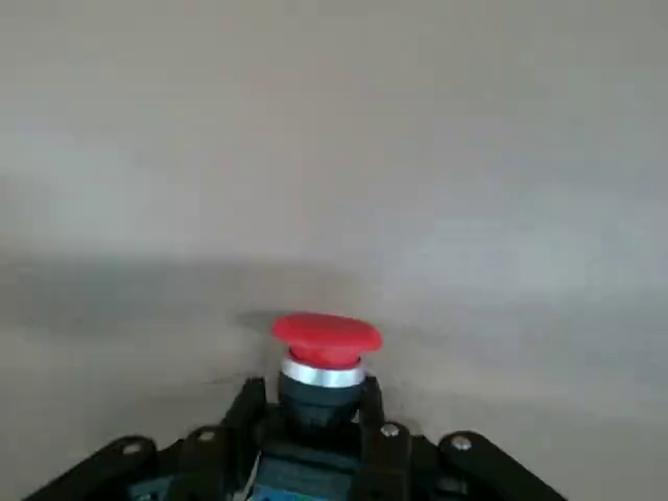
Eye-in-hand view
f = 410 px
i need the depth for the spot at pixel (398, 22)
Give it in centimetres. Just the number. 18.7
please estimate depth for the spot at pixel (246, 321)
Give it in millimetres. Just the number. 181
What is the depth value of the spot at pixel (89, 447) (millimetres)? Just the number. 178
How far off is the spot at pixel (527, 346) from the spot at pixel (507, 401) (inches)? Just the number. 1.0
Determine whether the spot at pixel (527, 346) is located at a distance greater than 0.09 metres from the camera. yep
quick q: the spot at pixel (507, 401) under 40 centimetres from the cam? yep
